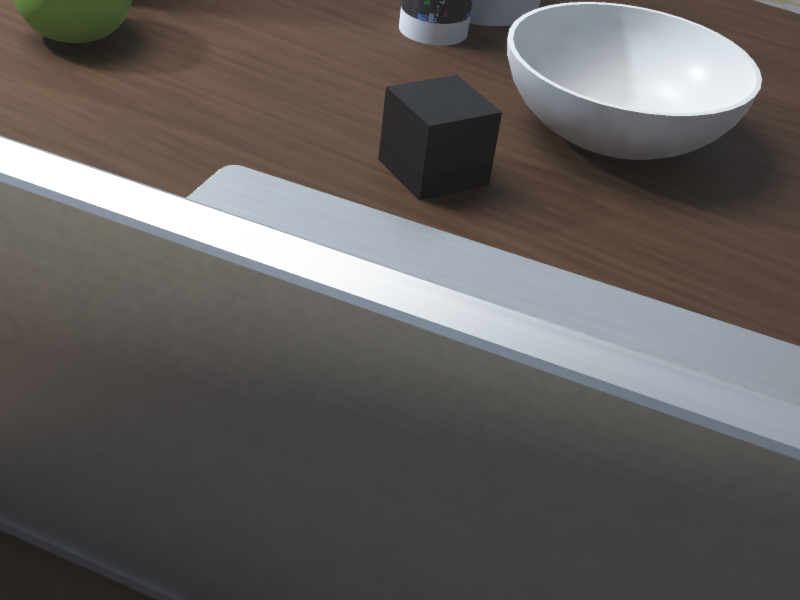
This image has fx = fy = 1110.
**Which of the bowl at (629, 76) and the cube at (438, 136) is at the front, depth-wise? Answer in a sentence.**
In this photo, of the bowl at (629, 76) and the cube at (438, 136), the one closer to the camera is the cube.

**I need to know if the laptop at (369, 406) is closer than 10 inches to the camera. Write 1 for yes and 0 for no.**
1

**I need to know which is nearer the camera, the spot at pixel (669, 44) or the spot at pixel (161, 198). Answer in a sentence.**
Of the spot at pixel (161, 198) and the spot at pixel (669, 44), the one nearer the lens is the spot at pixel (161, 198).

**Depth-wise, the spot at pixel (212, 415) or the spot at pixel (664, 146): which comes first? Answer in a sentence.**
When the spot at pixel (212, 415) and the spot at pixel (664, 146) are compared by distance to the camera, the closer is the spot at pixel (212, 415).

